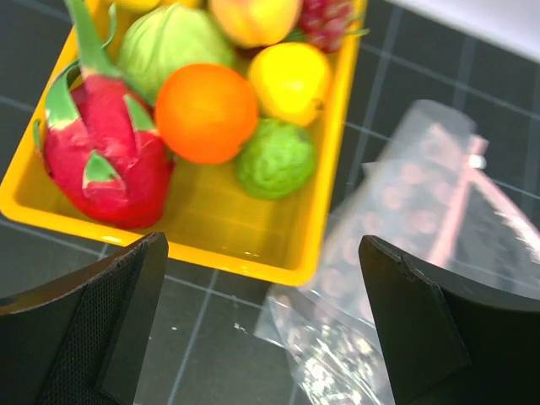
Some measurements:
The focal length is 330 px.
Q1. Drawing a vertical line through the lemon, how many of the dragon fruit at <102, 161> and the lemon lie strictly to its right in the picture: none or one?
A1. none

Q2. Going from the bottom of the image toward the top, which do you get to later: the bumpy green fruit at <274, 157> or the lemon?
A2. the lemon

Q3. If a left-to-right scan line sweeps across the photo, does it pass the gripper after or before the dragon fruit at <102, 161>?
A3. after

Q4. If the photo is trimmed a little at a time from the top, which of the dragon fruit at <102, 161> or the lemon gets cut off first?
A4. the lemon

